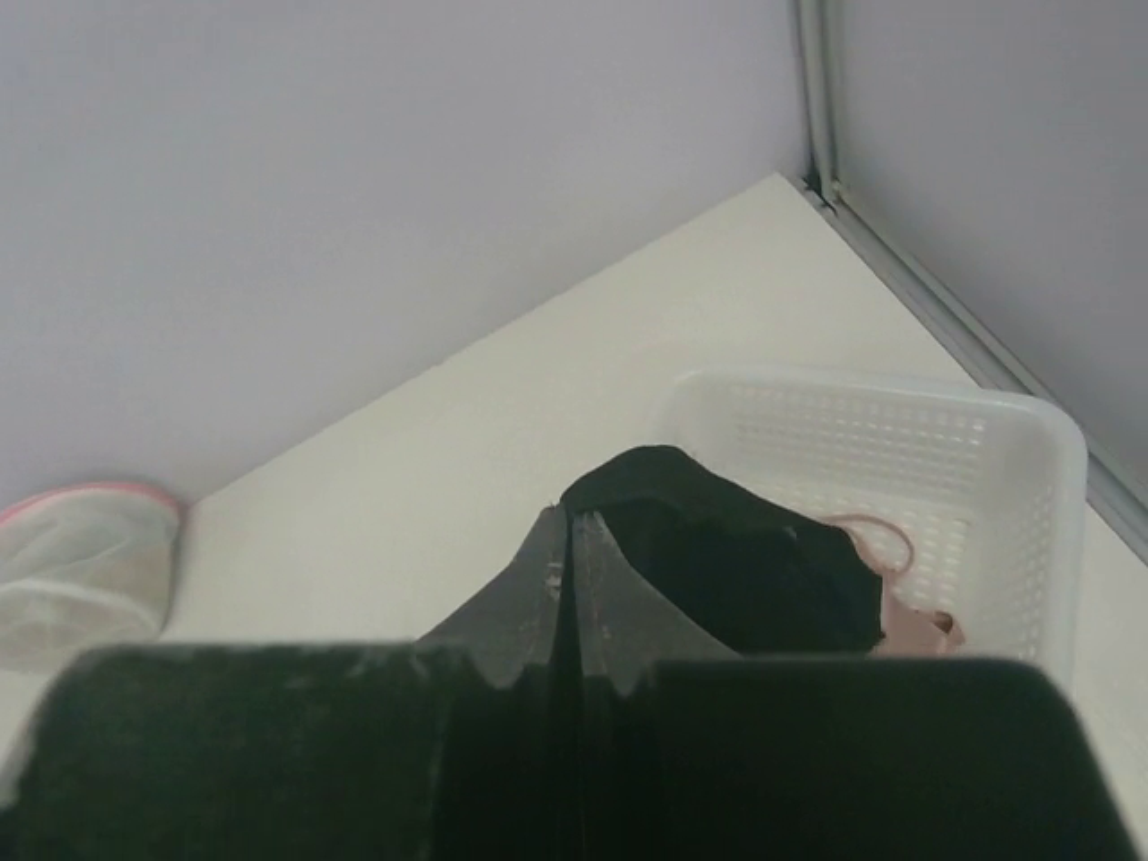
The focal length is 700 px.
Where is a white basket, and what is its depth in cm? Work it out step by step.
Position in the image: (978, 470)
Endpoints: (658, 412), (1078, 552)
Apparent size = sqrt((1078 - 658)^2 + (552 - 412)^2) = 443 px
Physical size ≈ 26.2 cm
Depth = focal length * physical size / apparent size = 700 * 26.2 / 443 = 41.4 cm
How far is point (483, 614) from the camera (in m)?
0.088
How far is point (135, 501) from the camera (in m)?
0.698
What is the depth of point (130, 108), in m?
0.476
